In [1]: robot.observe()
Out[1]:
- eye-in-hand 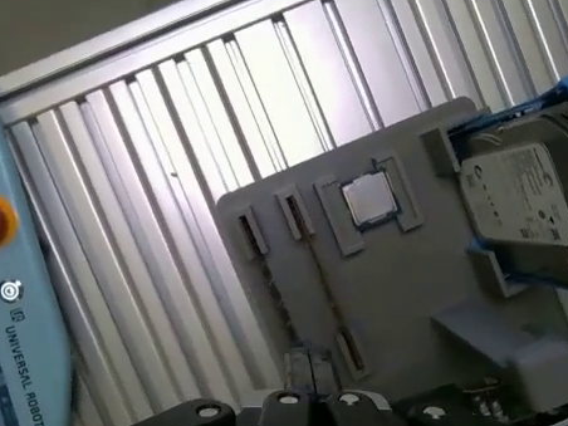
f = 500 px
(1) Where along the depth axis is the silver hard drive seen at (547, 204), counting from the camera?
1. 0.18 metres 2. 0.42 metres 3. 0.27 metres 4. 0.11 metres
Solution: 3. 0.27 metres
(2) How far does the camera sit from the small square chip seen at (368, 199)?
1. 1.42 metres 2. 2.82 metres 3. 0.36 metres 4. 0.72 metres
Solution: 3. 0.36 metres
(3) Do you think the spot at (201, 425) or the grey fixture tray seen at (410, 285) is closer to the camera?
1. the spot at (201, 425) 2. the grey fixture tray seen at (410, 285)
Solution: 1. the spot at (201, 425)
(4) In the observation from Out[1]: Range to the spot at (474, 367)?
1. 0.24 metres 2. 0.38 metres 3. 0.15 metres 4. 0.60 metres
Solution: 2. 0.38 metres
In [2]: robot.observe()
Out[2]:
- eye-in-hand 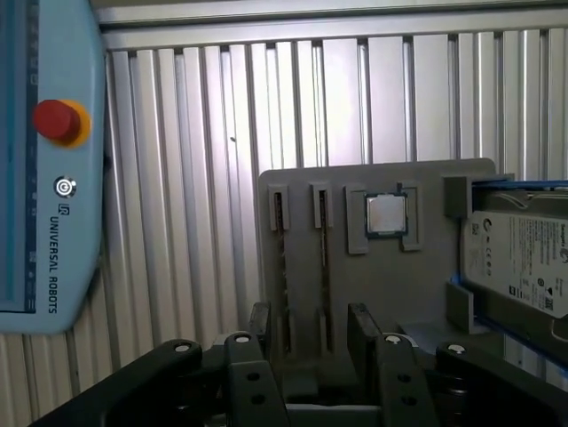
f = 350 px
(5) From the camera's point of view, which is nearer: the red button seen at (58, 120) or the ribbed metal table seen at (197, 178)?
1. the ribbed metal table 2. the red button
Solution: 2. the red button
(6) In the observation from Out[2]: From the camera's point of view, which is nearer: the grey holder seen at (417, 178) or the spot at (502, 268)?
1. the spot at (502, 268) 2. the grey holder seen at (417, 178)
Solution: 1. the spot at (502, 268)
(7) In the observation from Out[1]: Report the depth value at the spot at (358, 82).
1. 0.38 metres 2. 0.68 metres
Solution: 1. 0.38 metres
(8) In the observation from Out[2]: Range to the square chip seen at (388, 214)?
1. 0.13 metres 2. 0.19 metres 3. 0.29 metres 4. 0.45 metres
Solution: 3. 0.29 metres
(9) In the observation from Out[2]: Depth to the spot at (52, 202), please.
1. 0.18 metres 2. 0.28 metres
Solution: 2. 0.28 metres
